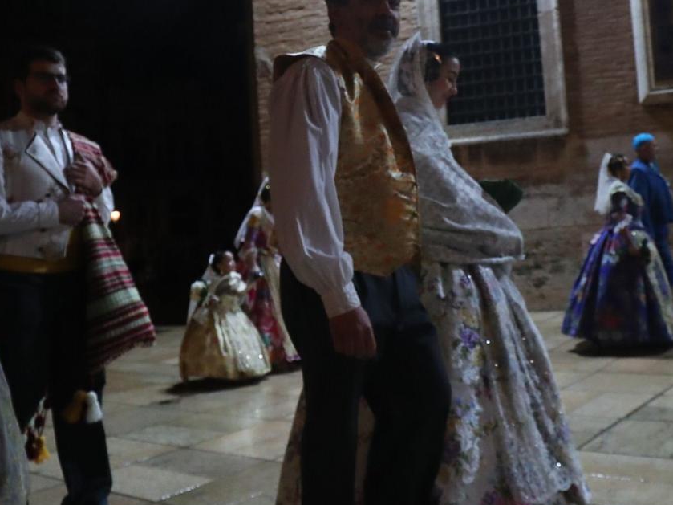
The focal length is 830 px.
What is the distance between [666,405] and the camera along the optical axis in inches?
192

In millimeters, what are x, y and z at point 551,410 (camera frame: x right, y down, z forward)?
(785, 569, 3026)

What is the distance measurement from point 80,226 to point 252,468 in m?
1.60

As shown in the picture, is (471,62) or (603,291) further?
(471,62)

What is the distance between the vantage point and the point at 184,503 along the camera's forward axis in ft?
12.4

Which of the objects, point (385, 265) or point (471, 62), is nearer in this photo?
point (385, 265)

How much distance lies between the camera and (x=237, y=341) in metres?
7.06

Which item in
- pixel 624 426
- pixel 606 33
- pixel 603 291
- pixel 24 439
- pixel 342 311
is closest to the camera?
pixel 342 311

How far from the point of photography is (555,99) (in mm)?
10983

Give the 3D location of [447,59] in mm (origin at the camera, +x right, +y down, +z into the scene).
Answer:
(415, -715, 3011)

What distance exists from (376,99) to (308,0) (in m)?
10.5

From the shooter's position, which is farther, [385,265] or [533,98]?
[533,98]

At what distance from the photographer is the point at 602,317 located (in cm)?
700

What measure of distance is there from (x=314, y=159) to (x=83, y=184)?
1.45 meters

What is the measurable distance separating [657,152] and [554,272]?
6.82 ft

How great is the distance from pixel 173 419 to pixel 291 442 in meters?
2.89

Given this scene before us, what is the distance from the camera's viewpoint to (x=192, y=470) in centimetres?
435

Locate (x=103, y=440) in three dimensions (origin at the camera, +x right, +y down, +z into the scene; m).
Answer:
(-0.90, 0.73, 3.46)

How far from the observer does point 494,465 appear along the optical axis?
2878mm

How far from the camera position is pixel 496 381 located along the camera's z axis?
9.60ft

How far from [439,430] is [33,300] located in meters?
1.63

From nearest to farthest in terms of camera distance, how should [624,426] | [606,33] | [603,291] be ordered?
[624,426]
[603,291]
[606,33]

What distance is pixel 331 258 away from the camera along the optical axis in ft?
7.23
